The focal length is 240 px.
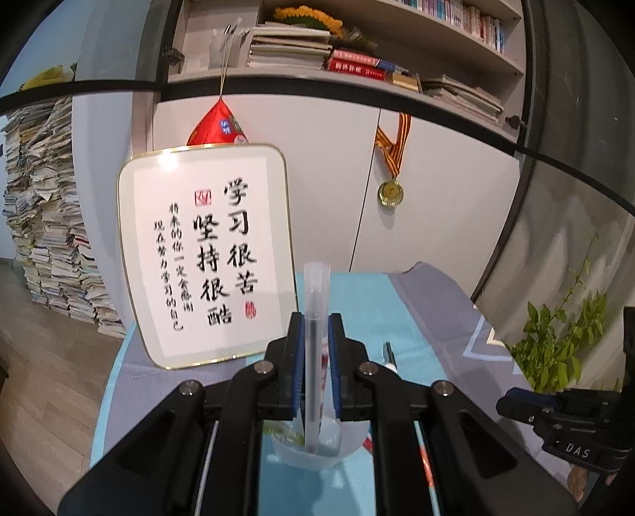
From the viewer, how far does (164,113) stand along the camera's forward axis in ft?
1.288

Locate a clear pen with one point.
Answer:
(316, 286)

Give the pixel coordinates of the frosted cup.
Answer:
(321, 455)

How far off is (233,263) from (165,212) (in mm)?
93

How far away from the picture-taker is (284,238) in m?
0.272

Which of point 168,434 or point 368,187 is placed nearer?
point 168,434

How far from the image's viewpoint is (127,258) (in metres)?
0.197

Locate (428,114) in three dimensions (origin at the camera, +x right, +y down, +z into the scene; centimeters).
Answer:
(27.5, -36.1, 48.5)

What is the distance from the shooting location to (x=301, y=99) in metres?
0.431

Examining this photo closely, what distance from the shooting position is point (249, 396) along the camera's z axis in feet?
0.200

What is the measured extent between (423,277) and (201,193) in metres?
0.427

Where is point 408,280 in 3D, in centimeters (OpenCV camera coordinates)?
(17.5, 4.1, 44.9)

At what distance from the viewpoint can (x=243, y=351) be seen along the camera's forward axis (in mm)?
265

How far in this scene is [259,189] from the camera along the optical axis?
0.828ft

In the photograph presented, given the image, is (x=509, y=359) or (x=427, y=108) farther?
(x=427, y=108)

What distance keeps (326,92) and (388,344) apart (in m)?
0.505

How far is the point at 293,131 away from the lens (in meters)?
0.467

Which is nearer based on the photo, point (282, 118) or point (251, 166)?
point (251, 166)

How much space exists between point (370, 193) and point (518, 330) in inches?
28.82
